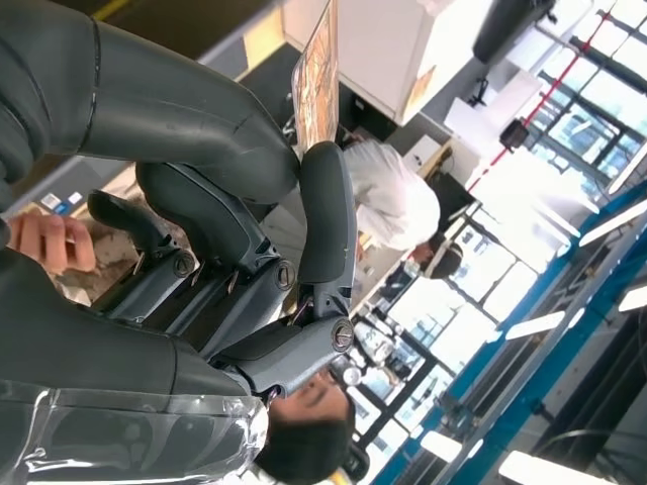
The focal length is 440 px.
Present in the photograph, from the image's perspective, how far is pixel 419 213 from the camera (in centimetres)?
208.9

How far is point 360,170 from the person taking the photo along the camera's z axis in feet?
7.002

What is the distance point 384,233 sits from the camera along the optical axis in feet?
7.165

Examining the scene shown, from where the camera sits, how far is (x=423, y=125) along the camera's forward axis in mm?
2969

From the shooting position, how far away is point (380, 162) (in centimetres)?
213.4

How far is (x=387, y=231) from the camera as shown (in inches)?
85.39
